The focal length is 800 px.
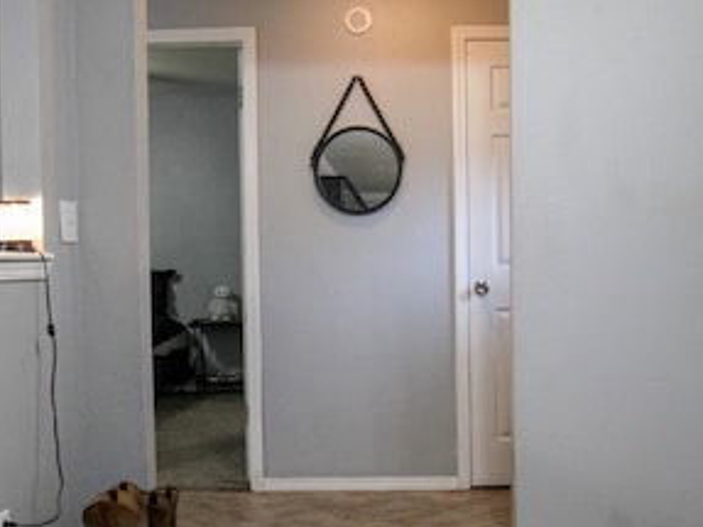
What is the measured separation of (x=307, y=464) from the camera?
12.4 ft

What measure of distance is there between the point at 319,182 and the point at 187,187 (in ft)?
13.0

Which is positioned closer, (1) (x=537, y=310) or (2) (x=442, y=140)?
(1) (x=537, y=310)

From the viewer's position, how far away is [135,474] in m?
2.82

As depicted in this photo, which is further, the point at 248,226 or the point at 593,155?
the point at 248,226

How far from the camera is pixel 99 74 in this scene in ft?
9.46

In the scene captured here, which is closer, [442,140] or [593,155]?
[593,155]

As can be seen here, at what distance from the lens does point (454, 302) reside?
12.2ft

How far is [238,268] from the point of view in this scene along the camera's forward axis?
7357mm

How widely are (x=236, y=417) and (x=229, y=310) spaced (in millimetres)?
1501

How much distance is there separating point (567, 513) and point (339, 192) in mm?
1831

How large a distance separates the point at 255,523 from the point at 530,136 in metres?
1.90

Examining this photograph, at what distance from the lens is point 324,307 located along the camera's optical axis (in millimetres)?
3808

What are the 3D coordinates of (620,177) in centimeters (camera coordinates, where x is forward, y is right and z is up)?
(263, 91, 29)

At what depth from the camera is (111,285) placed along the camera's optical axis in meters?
2.86

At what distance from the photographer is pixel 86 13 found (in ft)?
9.49

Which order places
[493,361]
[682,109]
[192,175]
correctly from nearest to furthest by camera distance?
[682,109], [493,361], [192,175]

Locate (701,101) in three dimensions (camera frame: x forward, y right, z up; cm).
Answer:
(261, 119, 55)

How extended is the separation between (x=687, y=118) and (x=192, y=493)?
2713mm

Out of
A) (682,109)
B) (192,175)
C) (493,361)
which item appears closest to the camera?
(682,109)

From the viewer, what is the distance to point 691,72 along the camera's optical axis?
261 cm

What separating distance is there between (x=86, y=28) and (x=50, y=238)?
0.74m

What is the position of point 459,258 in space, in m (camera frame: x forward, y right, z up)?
(3.68, 0.50, 0.02)
